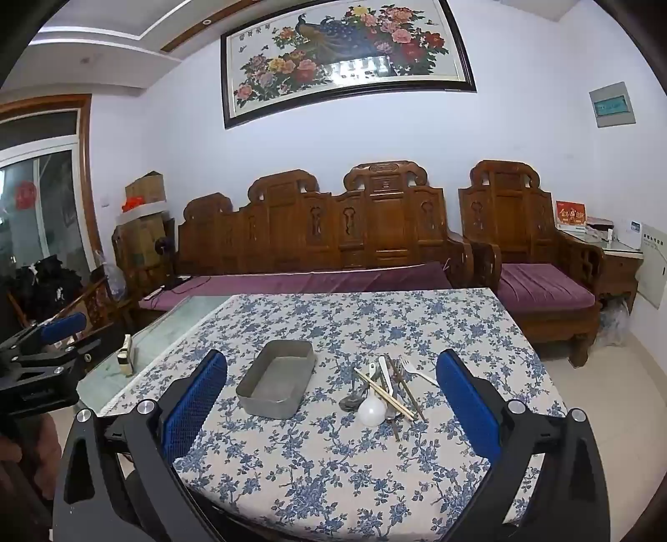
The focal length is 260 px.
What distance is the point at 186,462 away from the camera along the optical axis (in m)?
0.33

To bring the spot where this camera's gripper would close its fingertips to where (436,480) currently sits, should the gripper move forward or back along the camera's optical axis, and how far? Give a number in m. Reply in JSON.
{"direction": "forward", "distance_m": 0.148}

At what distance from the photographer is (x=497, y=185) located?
50.41 inches

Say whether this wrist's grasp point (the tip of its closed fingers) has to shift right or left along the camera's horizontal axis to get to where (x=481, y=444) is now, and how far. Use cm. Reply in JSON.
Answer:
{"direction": "right", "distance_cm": 5.0}

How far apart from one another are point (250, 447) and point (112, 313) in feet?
5.96

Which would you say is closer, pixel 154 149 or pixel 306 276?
pixel 306 276

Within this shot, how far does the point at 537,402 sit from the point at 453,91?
171.2cm

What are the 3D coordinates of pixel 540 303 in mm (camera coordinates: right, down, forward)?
(897, 94, 834)

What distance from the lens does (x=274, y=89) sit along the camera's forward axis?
1.43 m

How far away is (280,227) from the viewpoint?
5.618 feet

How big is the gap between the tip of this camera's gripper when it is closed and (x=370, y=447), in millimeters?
345

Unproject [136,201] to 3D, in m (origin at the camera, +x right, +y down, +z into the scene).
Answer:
(-1.698, -0.698, 1.678)

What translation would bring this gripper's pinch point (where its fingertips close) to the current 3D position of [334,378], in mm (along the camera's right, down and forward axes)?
(6, 181, 420)

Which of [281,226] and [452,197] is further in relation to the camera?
[281,226]

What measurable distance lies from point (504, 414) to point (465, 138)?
171.9cm

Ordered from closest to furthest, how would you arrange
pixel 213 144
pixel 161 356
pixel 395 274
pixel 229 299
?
1. pixel 161 356
2. pixel 229 299
3. pixel 395 274
4. pixel 213 144

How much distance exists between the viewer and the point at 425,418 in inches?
15.79

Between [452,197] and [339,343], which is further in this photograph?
[452,197]

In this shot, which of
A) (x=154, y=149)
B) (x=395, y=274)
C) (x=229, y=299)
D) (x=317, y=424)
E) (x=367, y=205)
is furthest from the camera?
(x=154, y=149)

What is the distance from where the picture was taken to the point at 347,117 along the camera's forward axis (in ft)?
4.65

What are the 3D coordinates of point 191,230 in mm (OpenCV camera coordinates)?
(-1203, -436, 1929)

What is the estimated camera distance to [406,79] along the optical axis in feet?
3.99

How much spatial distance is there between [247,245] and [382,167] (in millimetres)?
1085

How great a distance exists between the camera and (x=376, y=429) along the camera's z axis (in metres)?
0.40

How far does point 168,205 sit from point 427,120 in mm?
2272

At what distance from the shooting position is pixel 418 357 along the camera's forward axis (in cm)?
57.3

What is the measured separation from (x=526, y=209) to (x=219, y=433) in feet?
6.05
